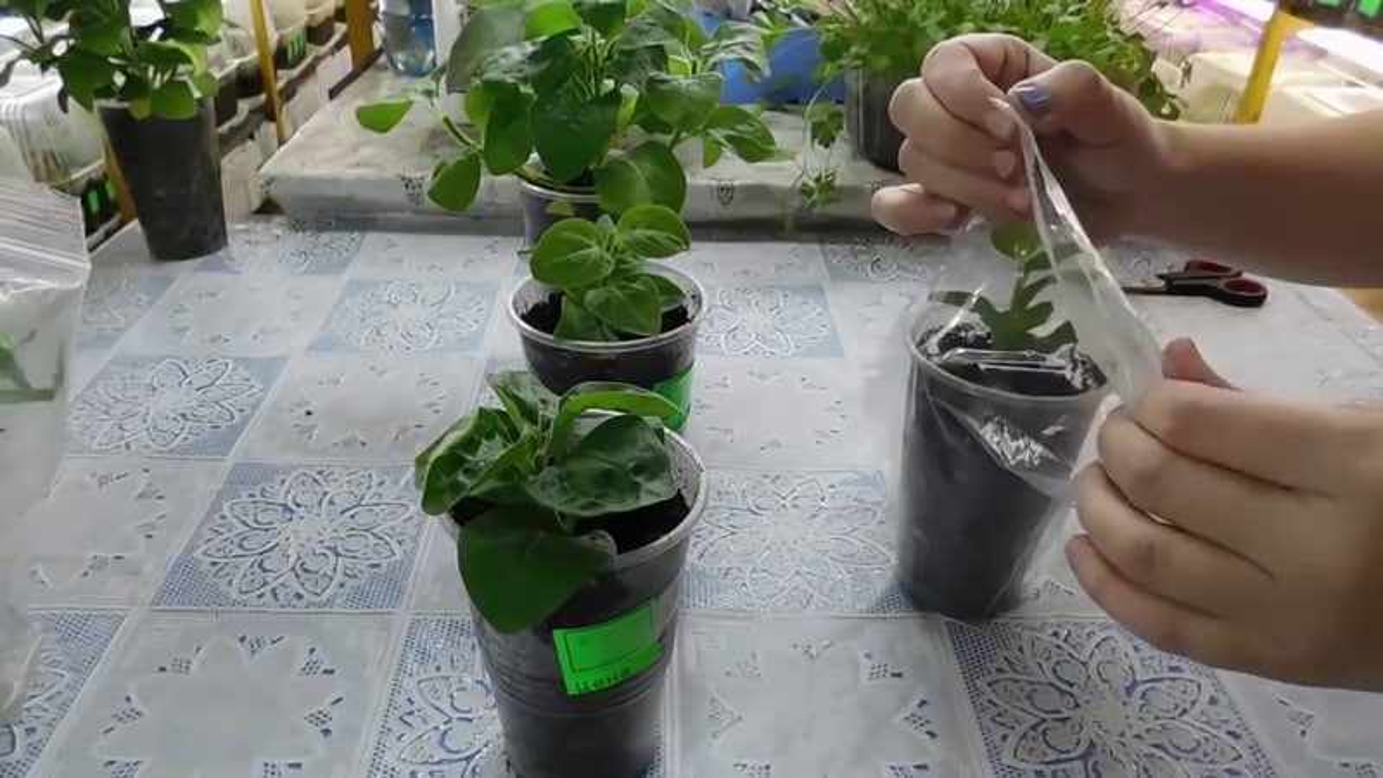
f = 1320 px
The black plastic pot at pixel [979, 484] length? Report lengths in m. 0.121
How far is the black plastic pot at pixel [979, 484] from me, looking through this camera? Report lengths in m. 0.587
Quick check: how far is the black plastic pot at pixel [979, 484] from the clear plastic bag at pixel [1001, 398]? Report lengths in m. 0.047
